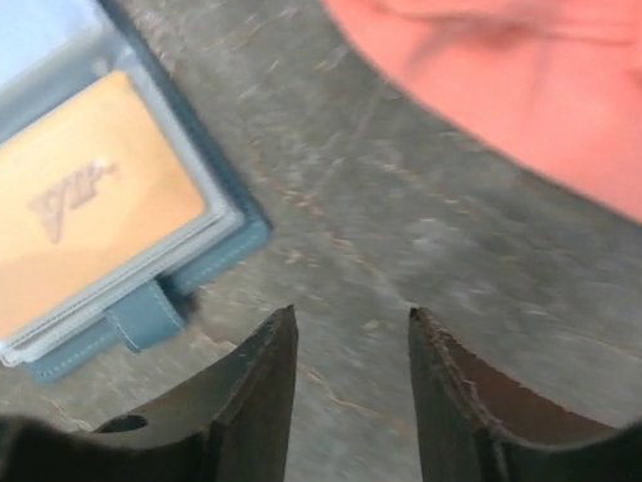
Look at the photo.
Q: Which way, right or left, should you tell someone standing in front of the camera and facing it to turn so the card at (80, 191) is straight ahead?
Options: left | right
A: right
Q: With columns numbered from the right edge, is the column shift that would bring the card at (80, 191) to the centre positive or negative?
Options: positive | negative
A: negative
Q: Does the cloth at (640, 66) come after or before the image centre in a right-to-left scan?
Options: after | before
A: before
